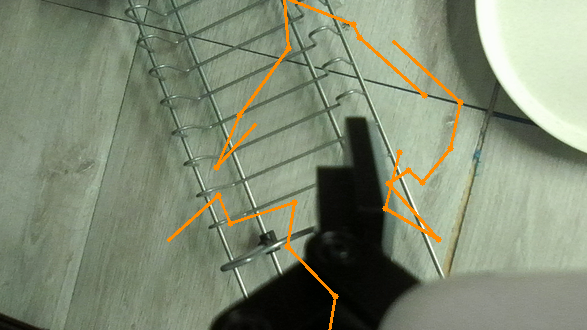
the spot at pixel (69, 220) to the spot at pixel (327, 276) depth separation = 44.8 cm.
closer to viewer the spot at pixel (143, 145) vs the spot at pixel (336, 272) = The spot at pixel (336, 272).
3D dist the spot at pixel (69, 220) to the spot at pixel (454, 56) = 37.4 cm.
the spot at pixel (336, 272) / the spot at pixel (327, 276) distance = 0.2 cm.
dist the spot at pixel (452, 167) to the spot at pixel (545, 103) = 8.6 cm.
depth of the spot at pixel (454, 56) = 46.3 cm.
